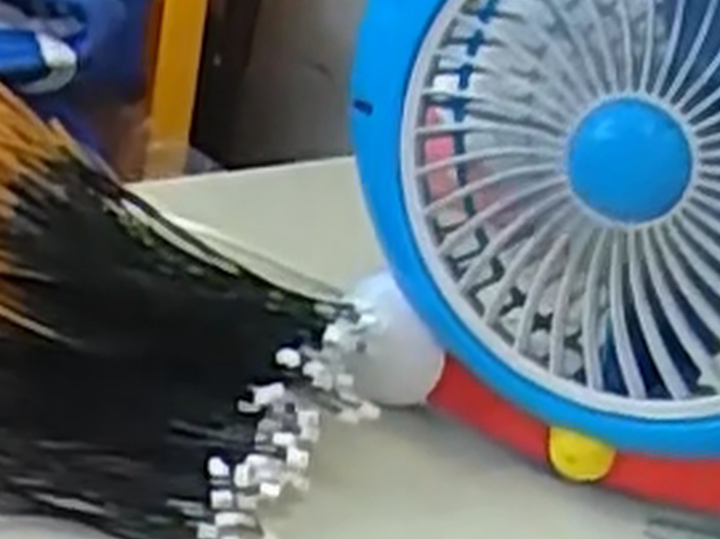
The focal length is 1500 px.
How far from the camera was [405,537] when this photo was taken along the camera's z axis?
0.551 metres

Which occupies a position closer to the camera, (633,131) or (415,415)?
(633,131)

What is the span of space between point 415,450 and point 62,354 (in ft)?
0.483

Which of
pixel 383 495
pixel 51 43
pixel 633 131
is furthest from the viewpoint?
pixel 51 43

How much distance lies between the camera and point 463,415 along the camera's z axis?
615mm

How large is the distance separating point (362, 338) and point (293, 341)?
0.031 metres

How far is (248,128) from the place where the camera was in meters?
1.139

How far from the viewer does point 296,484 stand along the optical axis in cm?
55.6

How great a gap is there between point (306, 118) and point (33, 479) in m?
0.638

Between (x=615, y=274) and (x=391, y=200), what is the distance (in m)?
0.091

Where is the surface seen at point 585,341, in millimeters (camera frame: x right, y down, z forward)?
(87, 28, 599)

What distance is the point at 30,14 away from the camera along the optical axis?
0.987 meters

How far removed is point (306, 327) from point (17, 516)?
0.416ft

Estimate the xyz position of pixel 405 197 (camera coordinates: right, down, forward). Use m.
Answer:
(0.017, -0.028, 0.587)

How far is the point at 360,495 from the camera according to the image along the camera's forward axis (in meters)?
0.573

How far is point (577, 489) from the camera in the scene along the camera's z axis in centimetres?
58.8

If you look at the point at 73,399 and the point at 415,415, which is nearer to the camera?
the point at 73,399

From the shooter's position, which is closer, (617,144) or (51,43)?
(617,144)

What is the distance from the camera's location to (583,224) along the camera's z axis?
565 mm

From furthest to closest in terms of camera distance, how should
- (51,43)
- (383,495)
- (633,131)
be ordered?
(51,43), (383,495), (633,131)

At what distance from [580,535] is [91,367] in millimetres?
188

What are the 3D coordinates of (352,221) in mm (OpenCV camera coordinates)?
(-5, -30, 935)

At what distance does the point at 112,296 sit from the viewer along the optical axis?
563 millimetres
